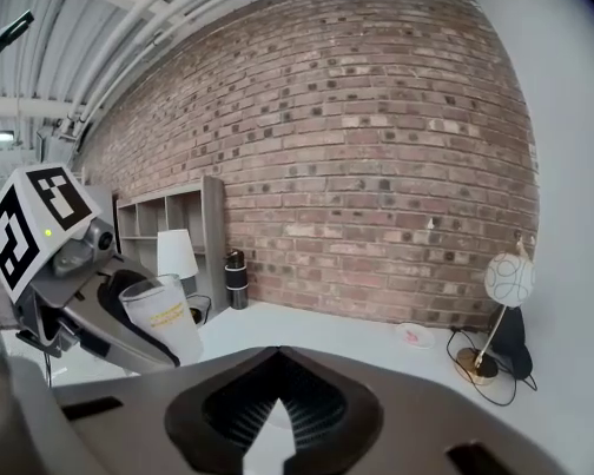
1. In the actual world, the brick wall seen at (368,173) is how far from pixel (332,377)?
[a] 124.1 cm
[b] 235.3 cm
[c] 65.5 cm
[c]
2. What depth would a depth sensor at the camera report for pixel (290,183)?
[a] 409.7 cm
[b] 125.1 cm
[c] 69.1 cm
[d] 226.4 cm
[c]
3. Give me the depth of pixel (225,235).
[a] 80.1 cm
[b] 166.2 cm
[a]
4. How much is the distance from pixel (225,235) to pixel (290,183)?
[a] 55.7 cm
[b] 38.2 cm
[b]
